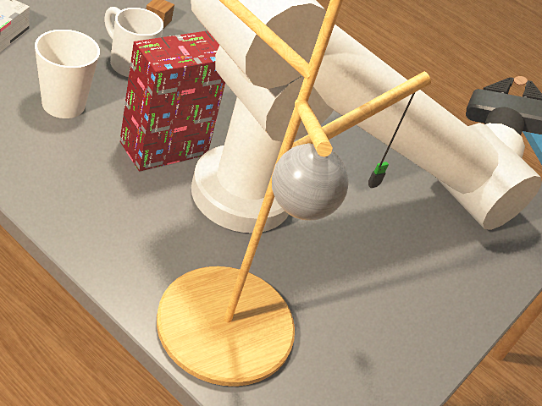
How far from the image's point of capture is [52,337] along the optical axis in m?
1.640

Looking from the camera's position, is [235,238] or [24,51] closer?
[235,238]

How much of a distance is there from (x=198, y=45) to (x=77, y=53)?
7.61 inches

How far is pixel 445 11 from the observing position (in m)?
3.030

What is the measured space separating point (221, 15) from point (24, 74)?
0.437m

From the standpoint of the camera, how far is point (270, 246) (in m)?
0.984

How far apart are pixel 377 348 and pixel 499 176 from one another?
300mm

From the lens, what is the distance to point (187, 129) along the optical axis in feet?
3.317

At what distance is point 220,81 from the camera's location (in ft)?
3.211

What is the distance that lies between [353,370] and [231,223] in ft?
0.766

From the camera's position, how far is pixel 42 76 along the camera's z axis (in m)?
1.008

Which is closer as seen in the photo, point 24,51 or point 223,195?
point 223,195

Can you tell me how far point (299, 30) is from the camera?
772 mm

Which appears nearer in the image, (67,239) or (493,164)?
(67,239)

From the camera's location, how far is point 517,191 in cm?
105.0

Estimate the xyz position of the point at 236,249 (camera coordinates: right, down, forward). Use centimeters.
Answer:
(-4.2, 5.8, 96.7)

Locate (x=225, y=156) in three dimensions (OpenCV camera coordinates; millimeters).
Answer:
(-55, -57, 964)
